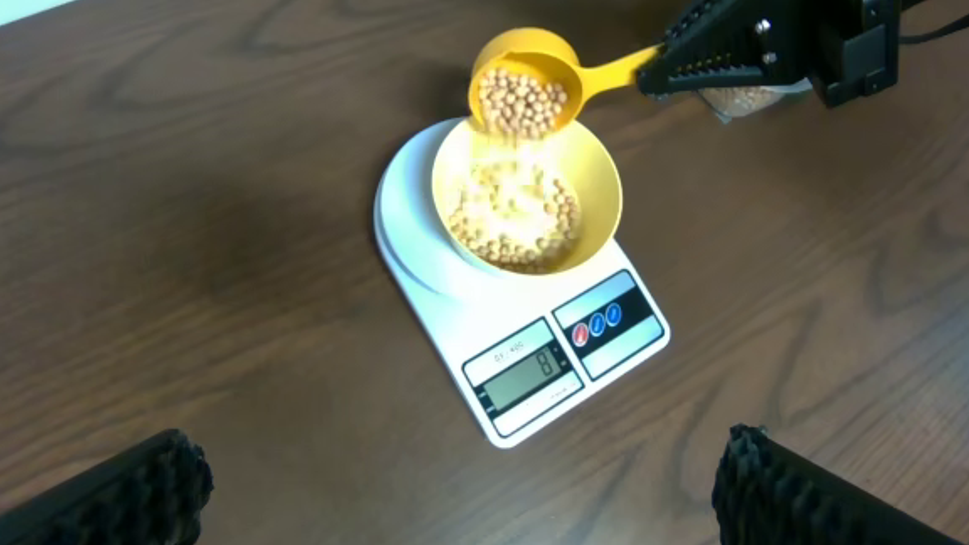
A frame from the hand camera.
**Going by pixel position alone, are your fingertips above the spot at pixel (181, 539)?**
Yes.

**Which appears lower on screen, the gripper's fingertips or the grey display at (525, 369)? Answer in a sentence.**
In the image, the gripper's fingertips appear lower than the grey display at (525, 369).

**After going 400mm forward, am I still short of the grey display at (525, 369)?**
No.

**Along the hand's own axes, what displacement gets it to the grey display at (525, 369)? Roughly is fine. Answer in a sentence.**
Move 40mm to the right, 145mm down and 228mm forward.

